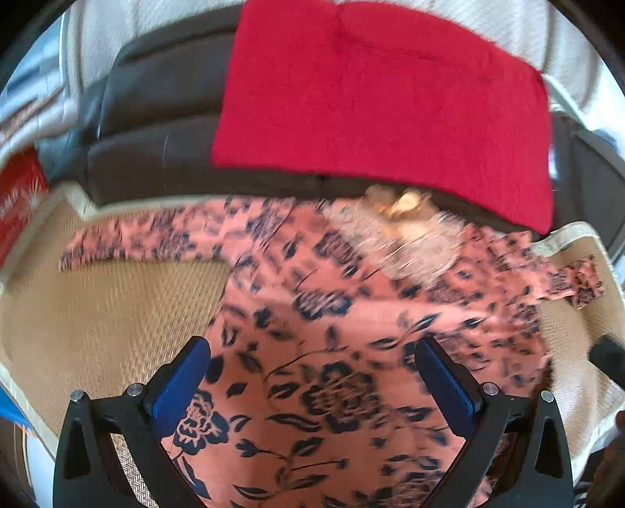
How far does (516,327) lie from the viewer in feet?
0.798

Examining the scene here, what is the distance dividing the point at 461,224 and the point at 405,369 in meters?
0.326

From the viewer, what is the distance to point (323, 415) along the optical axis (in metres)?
0.189

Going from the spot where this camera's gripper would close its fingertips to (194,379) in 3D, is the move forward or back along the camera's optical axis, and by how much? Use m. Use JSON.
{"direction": "back", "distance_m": 0.042}

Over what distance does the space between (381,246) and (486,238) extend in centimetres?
24.2

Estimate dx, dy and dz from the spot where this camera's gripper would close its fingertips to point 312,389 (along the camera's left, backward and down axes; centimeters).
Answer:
(0.0, -7.5, 7.8)

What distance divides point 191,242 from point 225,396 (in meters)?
0.207

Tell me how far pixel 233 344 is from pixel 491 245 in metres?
0.453

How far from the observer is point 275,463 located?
0.157 meters

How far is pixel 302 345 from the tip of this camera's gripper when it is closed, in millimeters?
114

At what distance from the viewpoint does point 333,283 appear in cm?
29.5

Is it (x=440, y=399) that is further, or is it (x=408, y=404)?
(x=408, y=404)

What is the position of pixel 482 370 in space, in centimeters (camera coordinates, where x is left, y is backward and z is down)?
(-19.6, -20.9, 11.8)

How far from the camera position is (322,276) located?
30.4 cm

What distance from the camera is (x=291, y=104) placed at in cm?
35.9

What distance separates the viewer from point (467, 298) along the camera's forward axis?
10.72 inches

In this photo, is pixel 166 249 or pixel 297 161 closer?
pixel 166 249

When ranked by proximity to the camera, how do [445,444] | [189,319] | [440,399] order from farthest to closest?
[189,319] > [445,444] > [440,399]

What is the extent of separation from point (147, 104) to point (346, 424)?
678 millimetres

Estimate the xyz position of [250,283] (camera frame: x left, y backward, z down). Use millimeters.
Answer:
(73, -277, 18)

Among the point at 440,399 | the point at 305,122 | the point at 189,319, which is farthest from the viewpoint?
the point at 305,122

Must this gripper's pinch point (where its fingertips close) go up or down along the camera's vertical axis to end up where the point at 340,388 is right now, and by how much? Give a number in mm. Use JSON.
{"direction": "down", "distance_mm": 78}

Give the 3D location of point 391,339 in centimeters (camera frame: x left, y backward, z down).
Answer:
(-8.2, -23.3, 7.4)

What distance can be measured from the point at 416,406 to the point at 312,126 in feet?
1.446

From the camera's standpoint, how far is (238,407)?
189 millimetres

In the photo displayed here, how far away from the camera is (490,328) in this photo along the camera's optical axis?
244mm

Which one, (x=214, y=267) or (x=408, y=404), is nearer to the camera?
(x=408, y=404)
